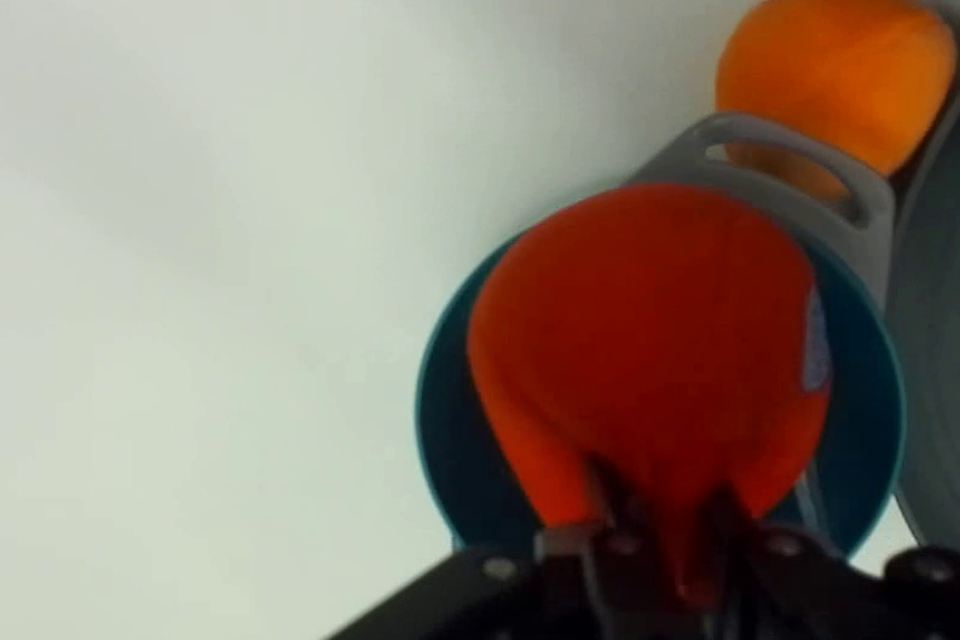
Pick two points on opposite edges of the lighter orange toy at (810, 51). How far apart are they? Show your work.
Real size ~ 5.4 cm
Edges: (739, 23), (942, 103)
Size in pixels = sqrt((942 - 739)**2 + (103 - 23)**2) = 218 px
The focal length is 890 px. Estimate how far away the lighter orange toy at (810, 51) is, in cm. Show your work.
Depth = focal length * real size / size in pixels = 890 * 5.4 / 218 = 22.0 cm
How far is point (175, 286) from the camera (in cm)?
30.3
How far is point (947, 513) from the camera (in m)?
0.266
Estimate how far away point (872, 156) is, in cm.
22.2
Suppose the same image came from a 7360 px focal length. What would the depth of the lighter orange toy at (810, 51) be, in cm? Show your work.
Depth = focal length * real size / size in pixels = 7360 * 5.4 / 218 = 182.3 cm
